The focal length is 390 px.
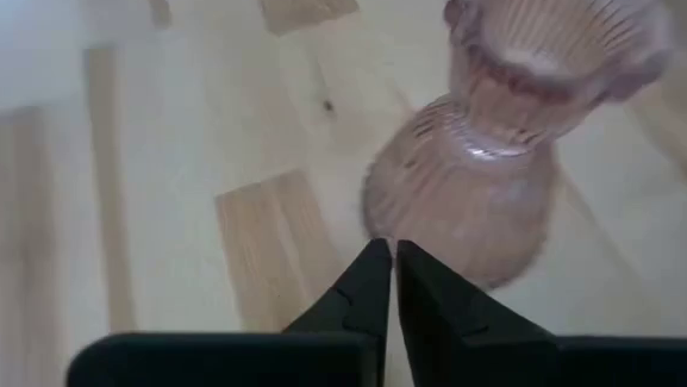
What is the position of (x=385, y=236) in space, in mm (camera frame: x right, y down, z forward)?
(15, 16, 142)

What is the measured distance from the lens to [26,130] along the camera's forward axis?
6.82 inches

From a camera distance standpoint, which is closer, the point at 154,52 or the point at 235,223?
the point at 235,223

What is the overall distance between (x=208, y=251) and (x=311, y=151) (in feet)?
0.183

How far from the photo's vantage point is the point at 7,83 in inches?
7.28

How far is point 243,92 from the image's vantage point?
0.176m

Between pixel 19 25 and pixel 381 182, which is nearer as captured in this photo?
pixel 381 182

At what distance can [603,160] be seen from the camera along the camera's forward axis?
154mm

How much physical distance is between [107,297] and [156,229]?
28 mm

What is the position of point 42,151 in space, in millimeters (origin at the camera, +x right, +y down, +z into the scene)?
(-128, -18, 168)

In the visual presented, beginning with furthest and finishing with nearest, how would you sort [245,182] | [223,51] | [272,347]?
[223,51] > [245,182] > [272,347]

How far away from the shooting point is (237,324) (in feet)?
0.444

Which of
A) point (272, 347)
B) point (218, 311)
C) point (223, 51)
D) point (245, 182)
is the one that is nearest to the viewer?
point (272, 347)

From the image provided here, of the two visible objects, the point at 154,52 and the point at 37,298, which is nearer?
the point at 37,298

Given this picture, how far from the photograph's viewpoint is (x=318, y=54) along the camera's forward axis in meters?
0.184

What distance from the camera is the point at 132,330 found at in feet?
0.447

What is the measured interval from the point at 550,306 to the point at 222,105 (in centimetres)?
15.4

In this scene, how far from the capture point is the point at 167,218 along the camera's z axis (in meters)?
0.153

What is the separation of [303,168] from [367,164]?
26 millimetres

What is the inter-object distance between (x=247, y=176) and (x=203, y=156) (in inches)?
0.86

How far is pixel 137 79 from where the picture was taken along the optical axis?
0.599 ft

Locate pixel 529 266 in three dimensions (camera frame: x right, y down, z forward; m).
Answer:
(0.067, 0.026, 0.138)

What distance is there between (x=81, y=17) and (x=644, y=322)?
281mm
